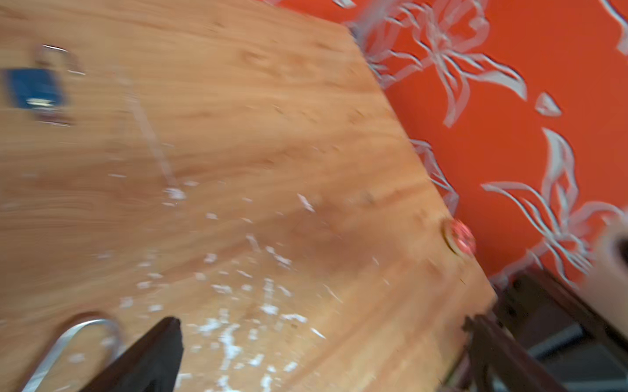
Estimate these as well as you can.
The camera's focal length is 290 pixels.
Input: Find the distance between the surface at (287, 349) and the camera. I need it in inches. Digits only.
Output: 13.4
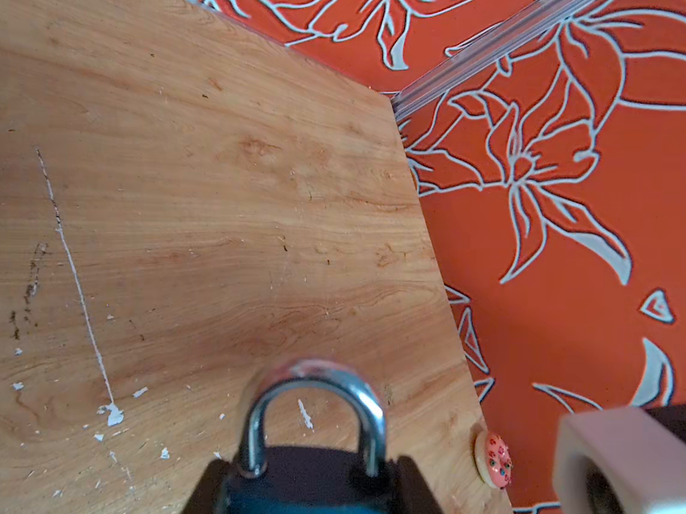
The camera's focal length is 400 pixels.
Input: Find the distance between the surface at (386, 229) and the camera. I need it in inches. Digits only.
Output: 23.5
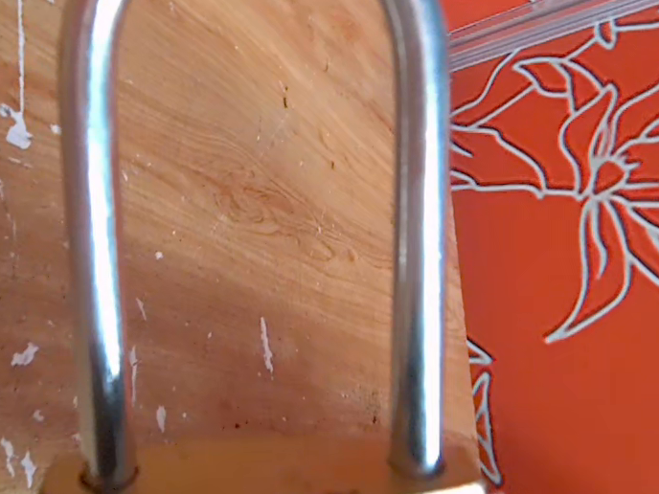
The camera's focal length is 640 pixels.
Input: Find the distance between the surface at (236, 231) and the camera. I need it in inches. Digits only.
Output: 13.6
